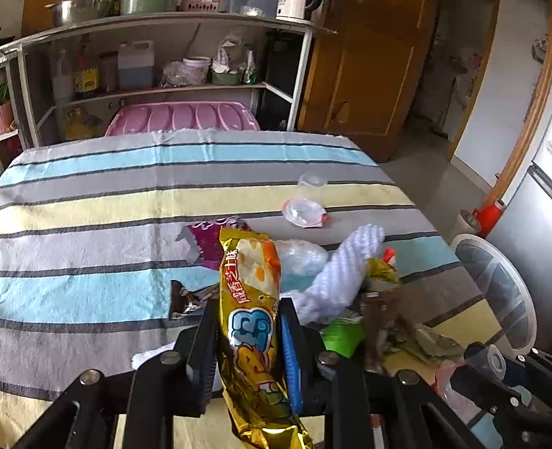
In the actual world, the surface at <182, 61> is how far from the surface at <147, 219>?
The direct distance between the surface at <182, 61> and the surface at <147, 219> works out to 107.8 cm.
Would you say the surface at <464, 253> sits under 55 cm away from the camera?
yes
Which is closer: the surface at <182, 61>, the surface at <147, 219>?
Looking at the surface at <182, 61> and the surface at <147, 219>, the camera sits closer to the surface at <147, 219>.
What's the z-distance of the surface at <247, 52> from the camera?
The camera is separated from the surface at <247, 52> by 103.9 cm.
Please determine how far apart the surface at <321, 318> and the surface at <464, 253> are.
The distance separating the surface at <321, 318> and the surface at <464, 253> is roughly 40.4 cm.
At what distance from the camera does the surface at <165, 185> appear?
Relative to the camera, the surface at <165, 185> sits at a depth of 27.0 cm.
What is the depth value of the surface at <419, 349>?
The depth at the surface at <419, 349> is 17.8 cm.
